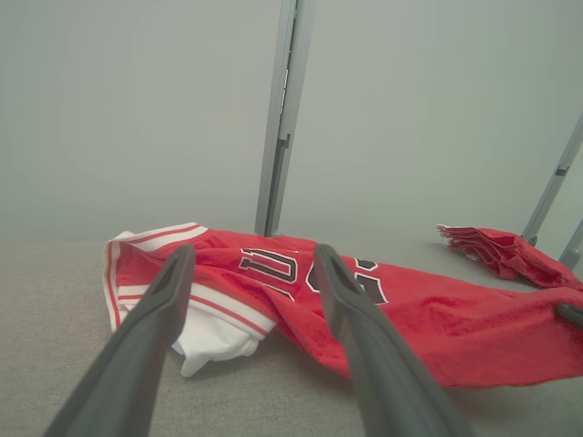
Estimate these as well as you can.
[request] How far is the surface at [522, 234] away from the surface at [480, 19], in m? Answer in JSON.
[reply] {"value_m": 0.788}
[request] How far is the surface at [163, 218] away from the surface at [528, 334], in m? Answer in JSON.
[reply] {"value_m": 0.680}
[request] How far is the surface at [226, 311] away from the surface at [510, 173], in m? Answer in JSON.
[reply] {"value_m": 1.125}
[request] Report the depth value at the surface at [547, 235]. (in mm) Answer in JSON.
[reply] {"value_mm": 1176}
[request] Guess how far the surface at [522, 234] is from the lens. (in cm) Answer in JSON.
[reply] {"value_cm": 118.5}
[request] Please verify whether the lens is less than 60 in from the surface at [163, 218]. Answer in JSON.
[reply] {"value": true}
